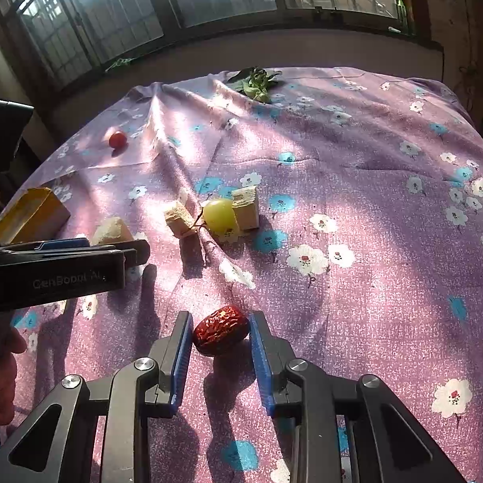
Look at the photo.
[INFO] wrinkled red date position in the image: (220, 335)
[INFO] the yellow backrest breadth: Yellow backrest not found
